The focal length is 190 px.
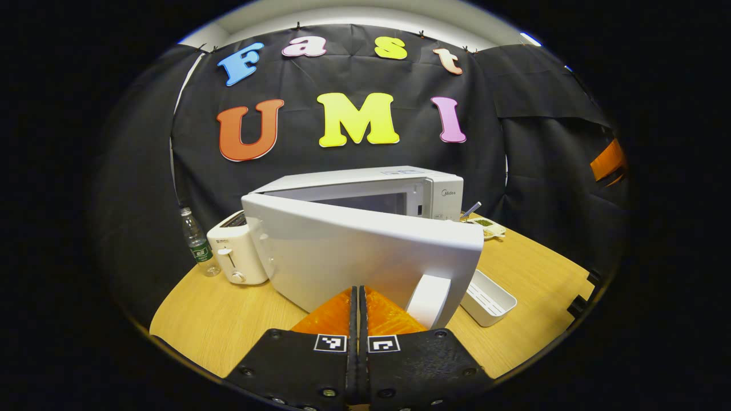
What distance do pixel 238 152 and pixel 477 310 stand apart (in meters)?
0.976

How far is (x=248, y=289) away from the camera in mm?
353

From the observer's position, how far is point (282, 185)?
1.113ft

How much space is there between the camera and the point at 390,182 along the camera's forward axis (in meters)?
0.353

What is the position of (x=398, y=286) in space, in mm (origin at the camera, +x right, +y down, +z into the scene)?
(30, 73, 136)

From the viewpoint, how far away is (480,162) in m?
0.856

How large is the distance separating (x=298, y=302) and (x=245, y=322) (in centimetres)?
14.6

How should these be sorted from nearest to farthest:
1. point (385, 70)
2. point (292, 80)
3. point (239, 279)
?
1. point (239, 279)
2. point (292, 80)
3. point (385, 70)

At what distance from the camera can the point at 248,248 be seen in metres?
0.350

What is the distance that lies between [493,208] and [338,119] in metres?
1.037

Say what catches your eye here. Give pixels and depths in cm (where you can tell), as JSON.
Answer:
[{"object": "water bottle", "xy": [197, 245]}, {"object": "toaster", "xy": [237, 251], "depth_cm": 33.4}, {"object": "microwave door", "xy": [365, 257], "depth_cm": 14.3}]

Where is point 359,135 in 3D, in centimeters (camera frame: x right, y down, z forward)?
(-1.6, -37.6, 77.4)

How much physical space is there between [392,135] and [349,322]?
86.5 centimetres

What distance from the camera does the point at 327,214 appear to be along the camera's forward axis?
0.158 metres

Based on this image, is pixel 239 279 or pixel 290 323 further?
pixel 239 279

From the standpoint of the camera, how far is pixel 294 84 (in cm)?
62.4

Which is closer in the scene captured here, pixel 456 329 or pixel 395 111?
pixel 456 329

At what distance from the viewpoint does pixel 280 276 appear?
0.888ft
